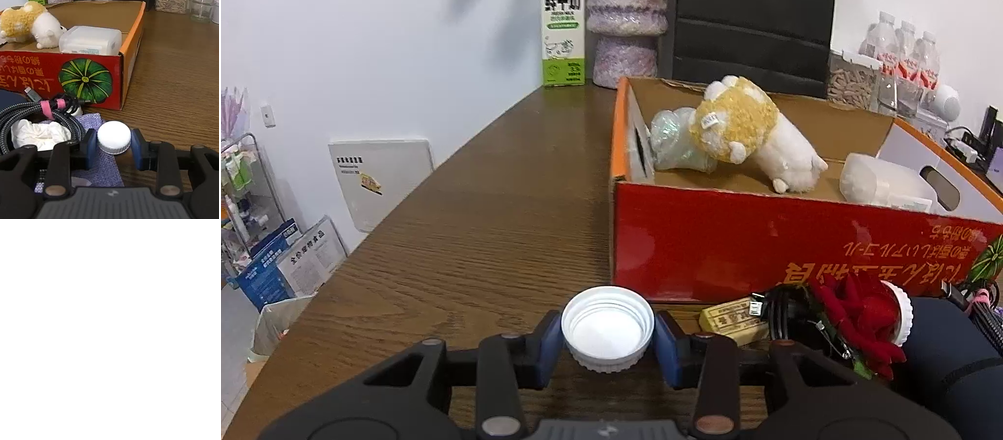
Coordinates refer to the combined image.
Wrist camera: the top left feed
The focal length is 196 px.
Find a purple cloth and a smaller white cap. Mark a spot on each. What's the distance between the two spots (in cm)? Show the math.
Purple cloth: pixel (98, 171), depth ≈ 15.0 cm
Smaller white cap: pixel (114, 137), depth ≈ 14.1 cm
Offset in the image plane ≈ 3.5 cm
Depth offset = 15.0 - 14.1 = 0.9 cm
Distance = √(offset in the image plane² + depth offset²) = √(3.5² + 0.9²) = 3.6 cm
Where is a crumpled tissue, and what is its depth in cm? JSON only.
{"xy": [40, 134], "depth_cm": 16.1}
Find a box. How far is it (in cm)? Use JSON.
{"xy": [35, 74], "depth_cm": 21.0}
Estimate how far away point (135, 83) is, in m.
0.261
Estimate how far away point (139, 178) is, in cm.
15.4
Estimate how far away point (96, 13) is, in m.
0.383
